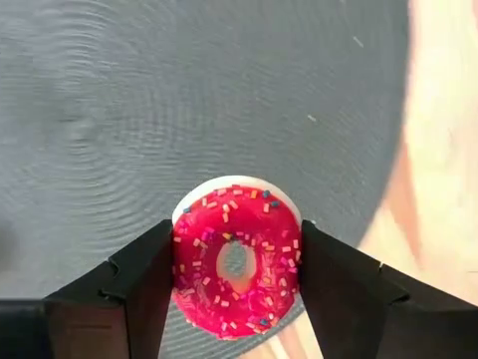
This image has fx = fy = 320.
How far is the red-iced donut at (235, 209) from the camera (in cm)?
9.7
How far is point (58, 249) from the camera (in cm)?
20.6
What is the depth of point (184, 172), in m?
0.19
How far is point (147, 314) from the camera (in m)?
0.07
